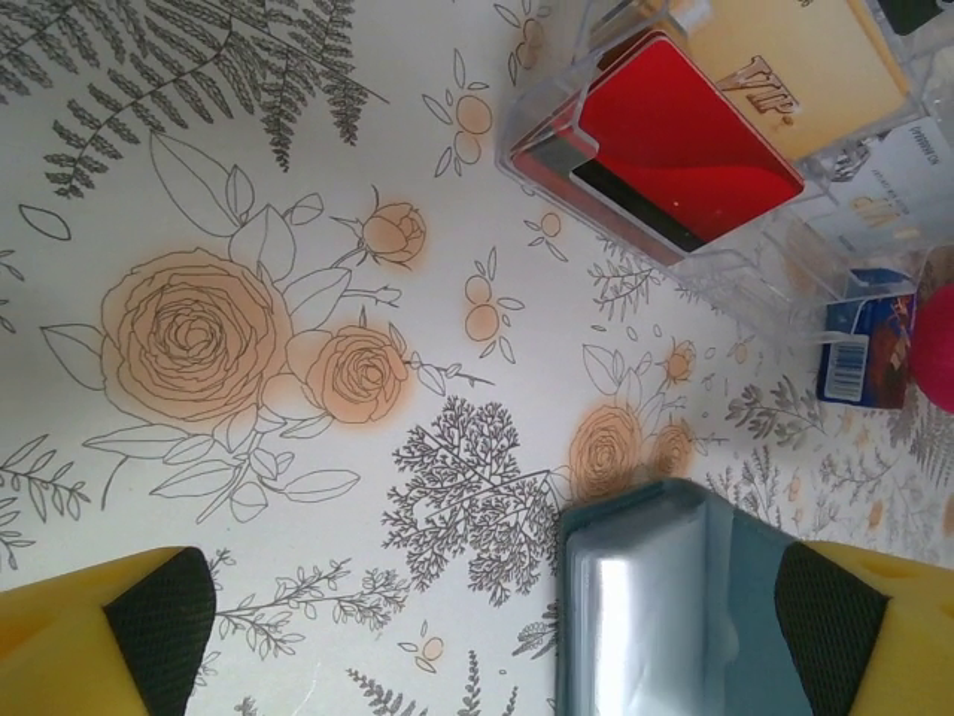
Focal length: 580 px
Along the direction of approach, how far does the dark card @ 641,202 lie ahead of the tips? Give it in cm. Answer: 12.5 centimeters
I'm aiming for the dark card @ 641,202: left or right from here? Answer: Right
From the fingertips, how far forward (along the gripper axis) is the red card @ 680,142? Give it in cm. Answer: 11.1 centimeters
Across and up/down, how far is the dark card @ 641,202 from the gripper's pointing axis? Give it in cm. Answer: 5.0 centimeters right; 3.5 centimeters up
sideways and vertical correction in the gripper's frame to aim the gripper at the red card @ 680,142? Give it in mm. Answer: 56 millimeters right; 55 millimeters up
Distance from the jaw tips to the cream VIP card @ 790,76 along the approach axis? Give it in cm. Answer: 11.6 centimeters
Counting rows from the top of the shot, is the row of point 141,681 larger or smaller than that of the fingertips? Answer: Larger
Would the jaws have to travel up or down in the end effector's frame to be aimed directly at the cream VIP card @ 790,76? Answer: Up
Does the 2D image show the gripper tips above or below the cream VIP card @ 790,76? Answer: Below
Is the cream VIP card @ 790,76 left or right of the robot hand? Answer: Right
